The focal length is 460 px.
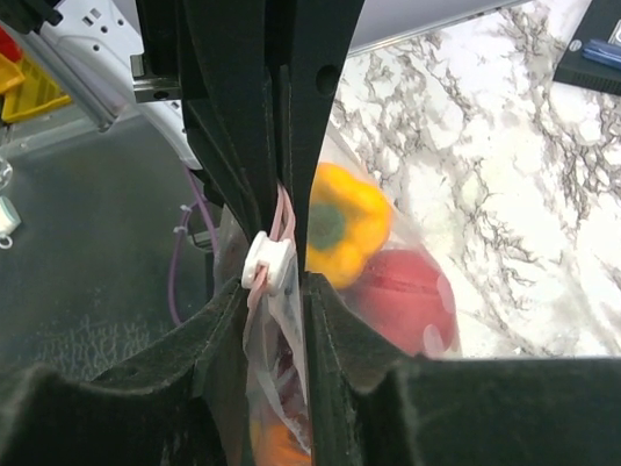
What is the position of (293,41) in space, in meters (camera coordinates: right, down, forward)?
(-0.005, -0.053, 0.125)

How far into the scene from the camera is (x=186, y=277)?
1.981ft

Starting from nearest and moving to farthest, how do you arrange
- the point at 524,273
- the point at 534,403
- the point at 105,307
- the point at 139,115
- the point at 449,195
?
the point at 534,403 → the point at 524,273 → the point at 449,195 → the point at 105,307 → the point at 139,115

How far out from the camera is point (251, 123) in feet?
0.447

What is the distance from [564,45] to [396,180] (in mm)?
306

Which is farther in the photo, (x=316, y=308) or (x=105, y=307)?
(x=105, y=307)

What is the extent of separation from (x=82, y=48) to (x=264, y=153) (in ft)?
1.159

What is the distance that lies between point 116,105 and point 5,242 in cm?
29.2

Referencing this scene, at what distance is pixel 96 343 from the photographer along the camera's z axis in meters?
0.595

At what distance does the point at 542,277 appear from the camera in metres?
0.498

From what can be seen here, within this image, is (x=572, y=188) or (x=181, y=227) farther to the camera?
(x=181, y=227)

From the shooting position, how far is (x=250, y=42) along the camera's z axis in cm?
12.1

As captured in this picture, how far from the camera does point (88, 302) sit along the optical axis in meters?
0.627

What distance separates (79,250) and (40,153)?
0.255 m

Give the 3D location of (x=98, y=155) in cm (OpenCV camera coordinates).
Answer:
(-36.2, -13.3, 76.0)

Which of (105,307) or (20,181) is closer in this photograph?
(105,307)

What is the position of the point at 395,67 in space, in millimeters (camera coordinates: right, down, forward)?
(128, -249, 684)

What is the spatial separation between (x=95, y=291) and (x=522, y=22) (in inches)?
28.69

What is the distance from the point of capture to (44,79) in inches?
80.21

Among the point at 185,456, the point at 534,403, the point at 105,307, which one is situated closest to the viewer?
the point at 534,403

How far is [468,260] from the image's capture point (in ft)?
1.724

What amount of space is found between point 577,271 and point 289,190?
1.485ft

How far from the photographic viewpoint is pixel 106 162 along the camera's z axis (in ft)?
2.447
